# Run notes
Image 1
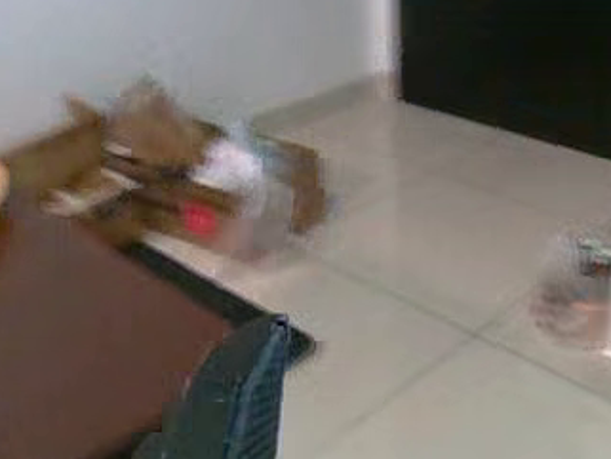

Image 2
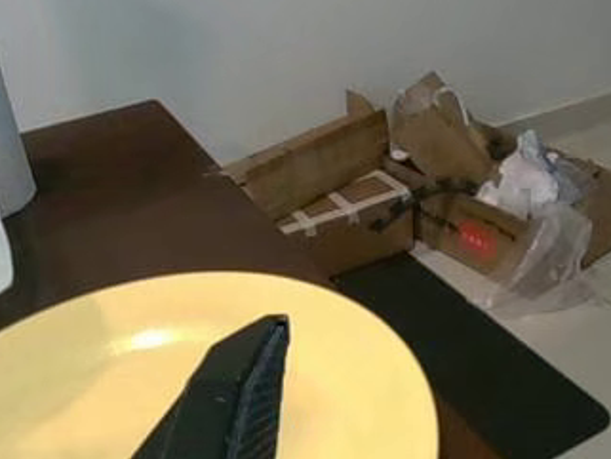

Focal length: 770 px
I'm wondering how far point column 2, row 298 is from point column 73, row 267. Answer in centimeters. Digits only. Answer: 3.7
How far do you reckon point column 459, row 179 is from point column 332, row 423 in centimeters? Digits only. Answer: 124.4
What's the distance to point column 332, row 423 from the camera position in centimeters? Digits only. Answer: 26.6
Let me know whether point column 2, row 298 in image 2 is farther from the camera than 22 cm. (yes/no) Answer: yes
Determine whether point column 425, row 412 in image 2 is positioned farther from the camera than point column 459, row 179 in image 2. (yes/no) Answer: no
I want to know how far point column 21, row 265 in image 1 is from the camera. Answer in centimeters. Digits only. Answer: 39.5
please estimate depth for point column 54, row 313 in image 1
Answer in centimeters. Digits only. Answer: 35.6
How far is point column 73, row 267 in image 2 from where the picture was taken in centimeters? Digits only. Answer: 41.0
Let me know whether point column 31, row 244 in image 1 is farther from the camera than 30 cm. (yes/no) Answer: yes
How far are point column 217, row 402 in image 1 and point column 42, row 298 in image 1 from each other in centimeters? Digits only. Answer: 30.4
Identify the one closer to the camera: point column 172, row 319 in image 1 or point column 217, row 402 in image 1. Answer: point column 217, row 402 in image 1
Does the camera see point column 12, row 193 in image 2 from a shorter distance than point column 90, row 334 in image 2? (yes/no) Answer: no
